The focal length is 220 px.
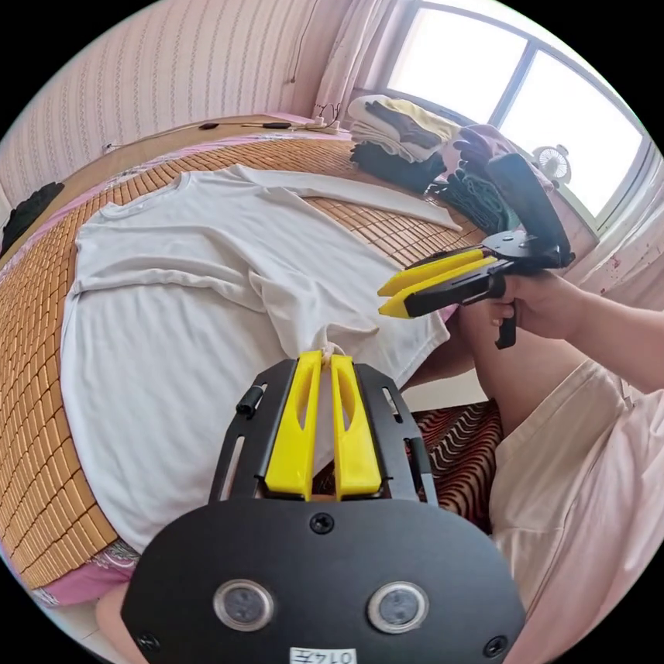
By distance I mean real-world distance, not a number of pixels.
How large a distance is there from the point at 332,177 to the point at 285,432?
58.4cm

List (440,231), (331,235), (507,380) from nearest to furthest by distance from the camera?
(507,380) < (331,235) < (440,231)

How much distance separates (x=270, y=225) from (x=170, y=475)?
0.34m

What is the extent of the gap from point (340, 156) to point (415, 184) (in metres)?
0.29

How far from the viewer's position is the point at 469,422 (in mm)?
242

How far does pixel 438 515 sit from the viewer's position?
4.1cm

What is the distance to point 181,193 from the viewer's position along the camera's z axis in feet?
1.09

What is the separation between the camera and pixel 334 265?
0.928 ft

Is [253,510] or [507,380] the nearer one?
[253,510]

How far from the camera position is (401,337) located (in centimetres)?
26.6

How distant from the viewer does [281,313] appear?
0.692 ft

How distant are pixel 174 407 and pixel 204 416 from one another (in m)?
0.03

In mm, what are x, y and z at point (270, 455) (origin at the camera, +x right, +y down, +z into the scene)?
(-21, 41, 64)

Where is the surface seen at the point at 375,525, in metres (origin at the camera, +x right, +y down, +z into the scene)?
(0.011, 0.048, 0.040)

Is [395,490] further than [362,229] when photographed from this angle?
No

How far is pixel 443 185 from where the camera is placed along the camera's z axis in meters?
0.56

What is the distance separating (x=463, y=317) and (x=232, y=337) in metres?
0.36

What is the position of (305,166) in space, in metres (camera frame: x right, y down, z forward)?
(-0.069, -0.447, 0.495)

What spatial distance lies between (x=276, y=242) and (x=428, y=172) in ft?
1.80

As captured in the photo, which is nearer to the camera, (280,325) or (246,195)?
(280,325)

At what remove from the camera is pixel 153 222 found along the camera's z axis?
273mm

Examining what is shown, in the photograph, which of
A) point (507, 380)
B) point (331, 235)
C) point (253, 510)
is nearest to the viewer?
point (253, 510)

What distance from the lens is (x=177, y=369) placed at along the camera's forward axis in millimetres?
173
